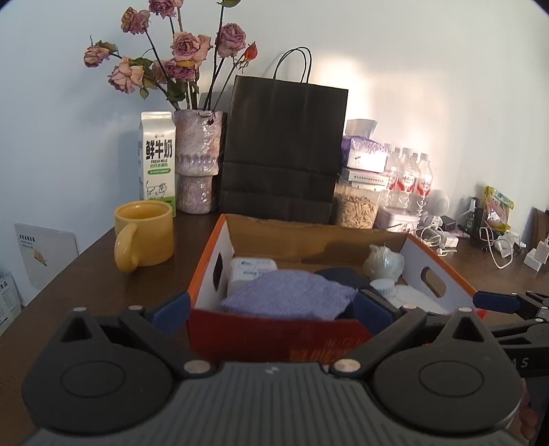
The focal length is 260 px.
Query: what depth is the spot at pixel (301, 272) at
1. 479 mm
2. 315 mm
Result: 2
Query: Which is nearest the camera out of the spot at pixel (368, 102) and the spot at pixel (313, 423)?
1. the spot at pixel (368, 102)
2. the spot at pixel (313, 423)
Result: 2
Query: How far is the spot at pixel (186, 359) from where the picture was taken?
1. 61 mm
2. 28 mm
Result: 1
